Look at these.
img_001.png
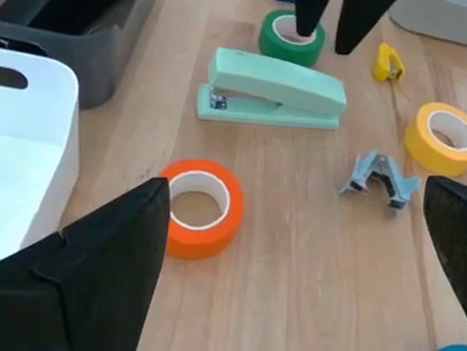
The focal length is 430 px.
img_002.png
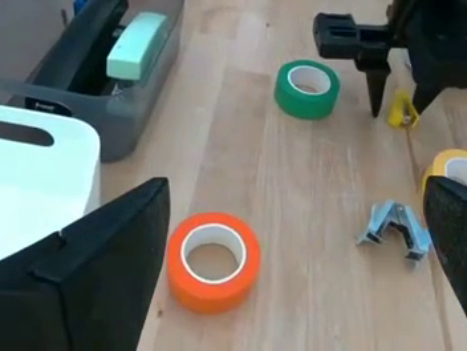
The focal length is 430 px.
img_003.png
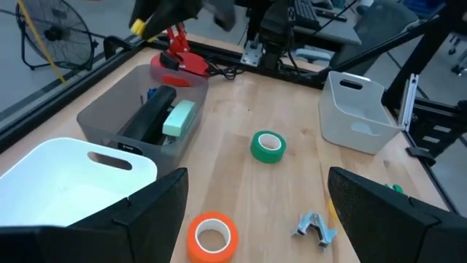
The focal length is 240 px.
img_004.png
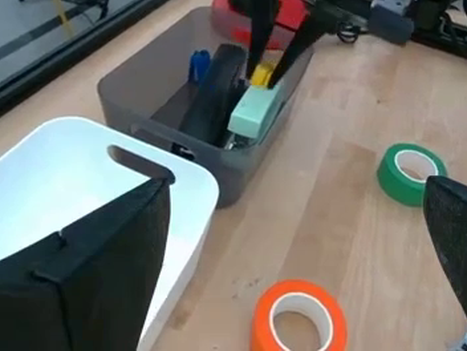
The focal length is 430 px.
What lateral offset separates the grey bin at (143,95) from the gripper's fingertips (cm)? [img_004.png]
It comes to 11.8 centimetres to the left.
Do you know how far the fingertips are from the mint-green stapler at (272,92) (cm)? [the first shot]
About 22.5 centimetres from the mint-green stapler at (272,92).
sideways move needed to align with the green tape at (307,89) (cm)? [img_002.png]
4.0 centimetres to the right.
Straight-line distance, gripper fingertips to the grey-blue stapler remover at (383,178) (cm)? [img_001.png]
The fingertips are 23.7 centimetres from the grey-blue stapler remover at (383,178).
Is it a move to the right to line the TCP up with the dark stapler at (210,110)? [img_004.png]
No.
